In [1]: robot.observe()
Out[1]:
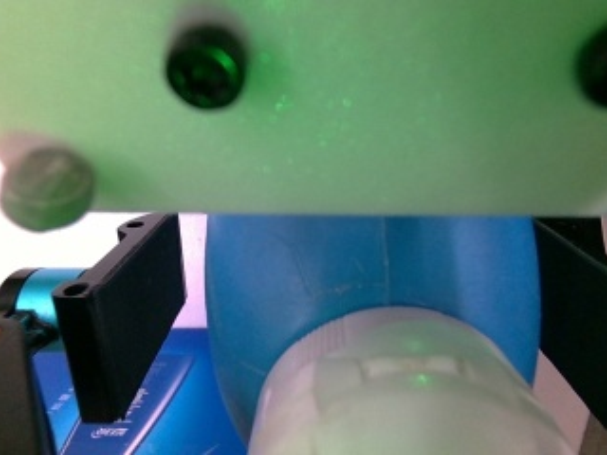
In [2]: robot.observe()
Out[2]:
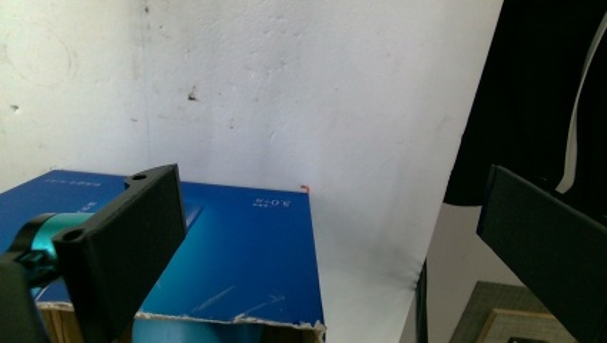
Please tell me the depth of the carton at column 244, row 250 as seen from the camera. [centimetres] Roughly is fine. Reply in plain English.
Close to 21cm.
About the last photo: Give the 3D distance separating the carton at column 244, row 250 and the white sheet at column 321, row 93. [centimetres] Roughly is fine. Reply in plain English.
They're about 15cm apart.
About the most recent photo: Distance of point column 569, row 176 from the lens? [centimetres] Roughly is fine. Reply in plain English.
Roughly 34cm.
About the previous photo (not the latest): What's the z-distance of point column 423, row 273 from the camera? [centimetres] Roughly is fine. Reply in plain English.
Close to 7cm.
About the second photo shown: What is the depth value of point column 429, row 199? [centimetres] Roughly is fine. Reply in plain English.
About 32cm from the camera.
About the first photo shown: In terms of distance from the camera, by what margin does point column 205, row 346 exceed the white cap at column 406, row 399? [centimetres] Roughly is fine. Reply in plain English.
My estimate is 31cm.
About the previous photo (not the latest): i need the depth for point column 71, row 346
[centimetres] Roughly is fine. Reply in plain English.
Roughly 7cm.
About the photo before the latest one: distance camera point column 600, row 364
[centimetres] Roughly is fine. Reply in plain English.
It's 8cm away.
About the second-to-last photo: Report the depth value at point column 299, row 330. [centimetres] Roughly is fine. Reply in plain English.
It's roughly 6cm from the lens.
